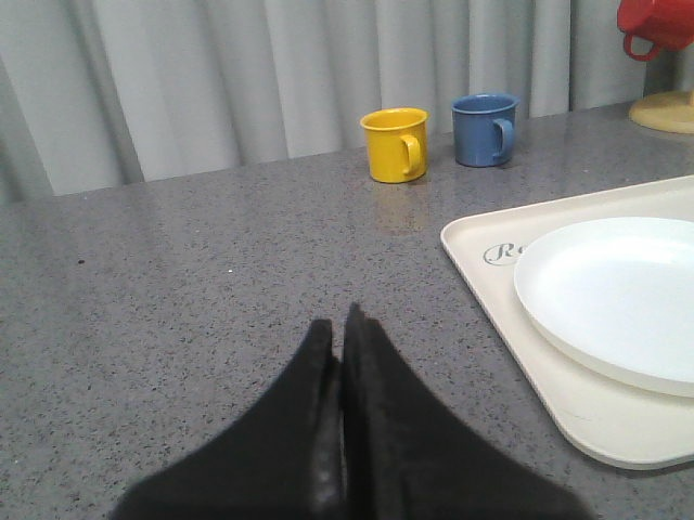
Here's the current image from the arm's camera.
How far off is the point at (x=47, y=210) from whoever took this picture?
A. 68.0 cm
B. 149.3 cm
A
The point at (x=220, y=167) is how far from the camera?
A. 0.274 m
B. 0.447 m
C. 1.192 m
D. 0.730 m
D
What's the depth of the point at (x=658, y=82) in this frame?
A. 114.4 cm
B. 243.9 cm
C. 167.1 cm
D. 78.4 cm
D
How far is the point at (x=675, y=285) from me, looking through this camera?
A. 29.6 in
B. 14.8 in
B
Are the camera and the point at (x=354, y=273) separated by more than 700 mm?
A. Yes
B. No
B
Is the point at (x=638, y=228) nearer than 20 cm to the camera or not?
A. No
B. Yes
A
